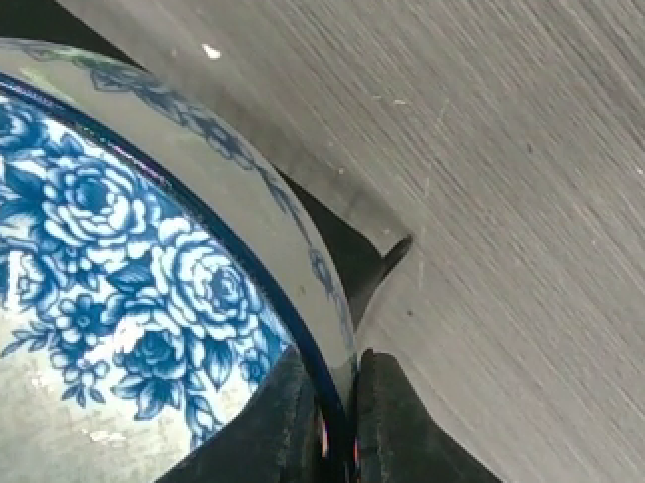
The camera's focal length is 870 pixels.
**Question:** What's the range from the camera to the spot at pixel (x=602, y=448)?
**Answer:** I'd estimate 0.390 m.

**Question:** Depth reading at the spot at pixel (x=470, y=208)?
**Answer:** Its depth is about 0.359 m.

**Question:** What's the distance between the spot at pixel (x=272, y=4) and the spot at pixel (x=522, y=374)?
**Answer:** I get 0.199 m.

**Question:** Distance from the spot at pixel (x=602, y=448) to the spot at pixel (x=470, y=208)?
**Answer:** I'd say 0.130 m.

